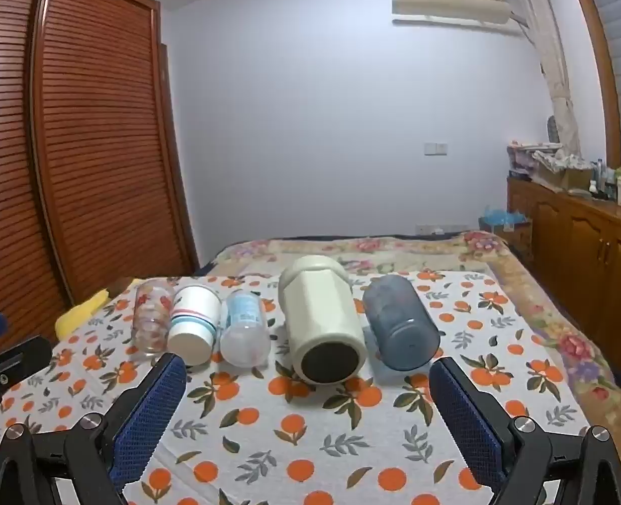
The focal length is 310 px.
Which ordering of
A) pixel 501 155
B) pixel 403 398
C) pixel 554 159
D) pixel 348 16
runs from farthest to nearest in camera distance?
pixel 501 155 → pixel 348 16 → pixel 554 159 → pixel 403 398

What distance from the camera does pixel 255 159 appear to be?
226.3 centimetres

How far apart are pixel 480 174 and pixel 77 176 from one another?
7.966 feet

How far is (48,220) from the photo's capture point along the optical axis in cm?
67.1

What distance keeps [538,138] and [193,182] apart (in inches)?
111.55

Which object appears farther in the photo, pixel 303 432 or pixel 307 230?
pixel 307 230

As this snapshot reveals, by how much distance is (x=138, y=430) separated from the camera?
0.210 ft

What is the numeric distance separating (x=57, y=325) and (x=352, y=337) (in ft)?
2.38

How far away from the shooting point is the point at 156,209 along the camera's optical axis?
48.72 inches

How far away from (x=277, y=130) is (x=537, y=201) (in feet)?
6.14

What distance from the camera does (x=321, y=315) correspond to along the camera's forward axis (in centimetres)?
27.8

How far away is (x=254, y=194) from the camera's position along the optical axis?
2355 millimetres

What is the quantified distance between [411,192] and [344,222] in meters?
0.56

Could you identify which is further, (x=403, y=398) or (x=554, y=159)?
(x=554, y=159)

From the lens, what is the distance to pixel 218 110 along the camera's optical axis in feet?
7.09

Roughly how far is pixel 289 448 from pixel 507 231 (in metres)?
1.93

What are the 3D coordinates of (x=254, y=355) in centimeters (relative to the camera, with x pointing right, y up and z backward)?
(-6.0, -11.0, -31.3)

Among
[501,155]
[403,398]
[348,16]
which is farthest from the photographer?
[501,155]

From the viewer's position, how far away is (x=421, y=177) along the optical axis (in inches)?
83.97

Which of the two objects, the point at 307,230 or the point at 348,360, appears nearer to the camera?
the point at 348,360

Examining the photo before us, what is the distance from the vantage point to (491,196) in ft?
6.81

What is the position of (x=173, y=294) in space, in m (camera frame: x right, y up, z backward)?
(-0.198, -0.059, -0.414)

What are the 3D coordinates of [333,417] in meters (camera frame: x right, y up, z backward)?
(0.020, -0.144, -0.243)
